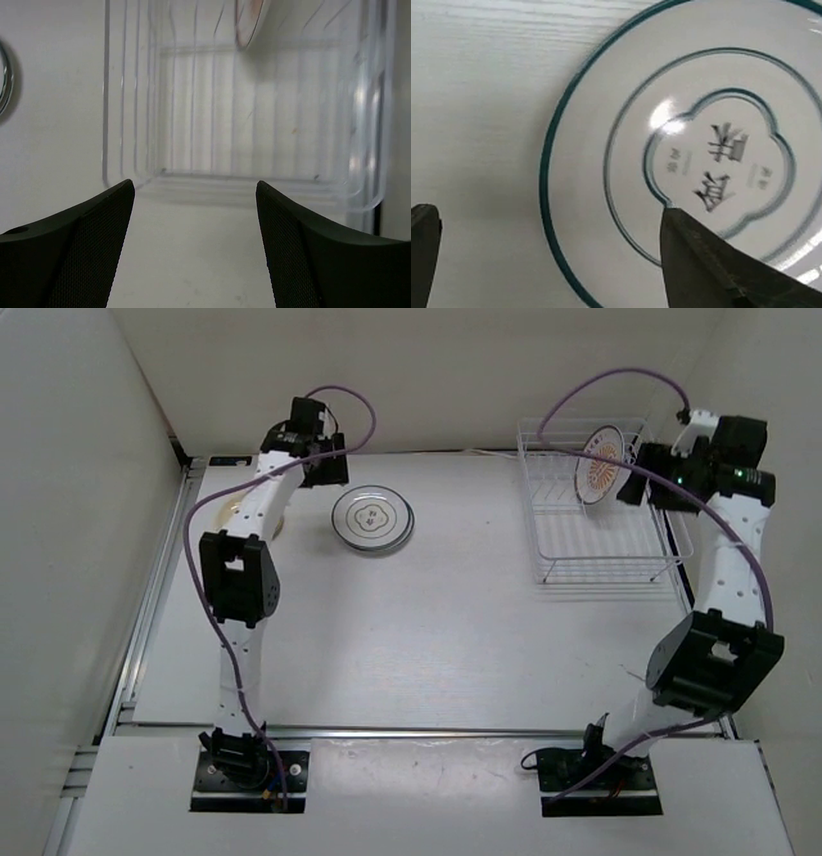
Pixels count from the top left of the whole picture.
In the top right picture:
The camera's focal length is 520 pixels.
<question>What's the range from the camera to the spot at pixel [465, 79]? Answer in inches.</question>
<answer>9.9 inches.</answer>
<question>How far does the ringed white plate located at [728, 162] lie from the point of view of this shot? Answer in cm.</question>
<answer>28.1 centimetres.</answer>
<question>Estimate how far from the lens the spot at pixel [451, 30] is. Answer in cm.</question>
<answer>24.5 centimetres.</answer>
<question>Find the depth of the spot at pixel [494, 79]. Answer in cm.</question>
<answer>25.3 centimetres.</answer>
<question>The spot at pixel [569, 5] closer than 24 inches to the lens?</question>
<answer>Yes.</answer>
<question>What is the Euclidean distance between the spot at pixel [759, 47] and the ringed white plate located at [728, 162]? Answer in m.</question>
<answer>0.061 metres.</answer>
